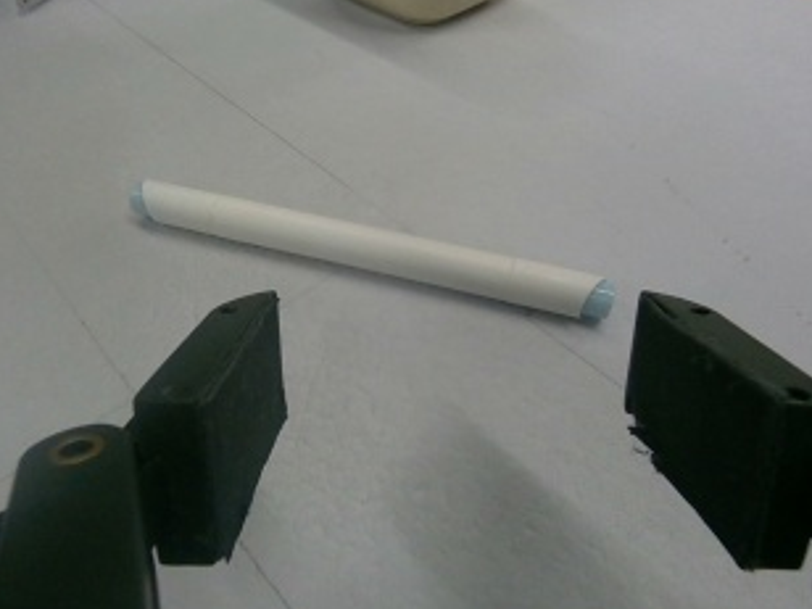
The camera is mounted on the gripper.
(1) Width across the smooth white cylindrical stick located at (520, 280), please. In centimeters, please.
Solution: Approx. 1.2 cm
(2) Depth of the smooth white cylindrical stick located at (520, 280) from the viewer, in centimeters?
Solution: Approx. 15.8 cm
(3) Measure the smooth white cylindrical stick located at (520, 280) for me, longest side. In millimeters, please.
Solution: Approx. 146 mm
